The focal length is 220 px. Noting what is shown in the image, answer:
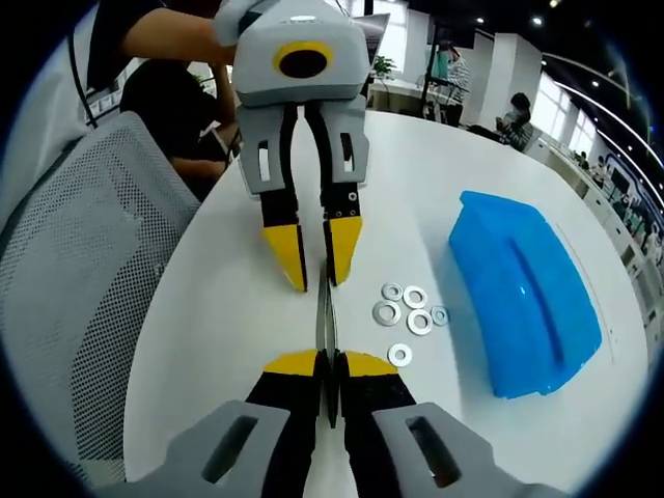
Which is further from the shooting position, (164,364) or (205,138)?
(205,138)

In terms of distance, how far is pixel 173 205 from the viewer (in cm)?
18.6

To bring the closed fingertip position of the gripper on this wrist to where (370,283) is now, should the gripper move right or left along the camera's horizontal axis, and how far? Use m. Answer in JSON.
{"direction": "right", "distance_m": 0.024}

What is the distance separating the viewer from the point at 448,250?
0.600ft

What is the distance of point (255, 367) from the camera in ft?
0.370

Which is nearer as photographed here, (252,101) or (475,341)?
(252,101)

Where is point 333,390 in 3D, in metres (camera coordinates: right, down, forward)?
(0.000, 0.077, 0.105)

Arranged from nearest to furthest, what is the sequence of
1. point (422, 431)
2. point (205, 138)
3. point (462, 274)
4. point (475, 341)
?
1. point (422, 431)
2. point (475, 341)
3. point (462, 274)
4. point (205, 138)

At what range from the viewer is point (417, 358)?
12.0cm

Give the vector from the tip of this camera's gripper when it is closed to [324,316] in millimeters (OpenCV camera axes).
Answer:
(-10, -20, 13)

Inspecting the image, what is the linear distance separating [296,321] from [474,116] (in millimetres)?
4862

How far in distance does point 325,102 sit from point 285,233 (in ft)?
0.291

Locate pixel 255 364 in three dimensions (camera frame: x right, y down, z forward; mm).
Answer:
(-47, 67, 114)

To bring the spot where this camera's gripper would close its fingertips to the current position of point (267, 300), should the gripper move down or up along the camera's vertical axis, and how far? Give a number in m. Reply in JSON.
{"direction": "up", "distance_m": 0.029}

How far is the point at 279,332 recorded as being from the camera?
12.9 cm

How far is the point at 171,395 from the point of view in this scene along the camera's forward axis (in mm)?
89

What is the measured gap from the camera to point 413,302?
14.8cm

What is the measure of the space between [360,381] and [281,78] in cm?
14.8

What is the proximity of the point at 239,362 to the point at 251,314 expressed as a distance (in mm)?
34

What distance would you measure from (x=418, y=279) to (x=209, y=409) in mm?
173

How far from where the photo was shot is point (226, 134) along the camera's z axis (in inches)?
26.89

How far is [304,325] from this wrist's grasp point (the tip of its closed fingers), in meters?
0.029

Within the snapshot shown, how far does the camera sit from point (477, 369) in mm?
111

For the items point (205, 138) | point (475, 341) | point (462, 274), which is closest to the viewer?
point (475, 341)

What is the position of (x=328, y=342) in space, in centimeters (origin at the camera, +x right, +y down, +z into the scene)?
(-0.3, 5.5, 12.7)

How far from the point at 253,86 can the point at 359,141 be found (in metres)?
0.073

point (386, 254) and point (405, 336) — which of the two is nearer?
point (405, 336)
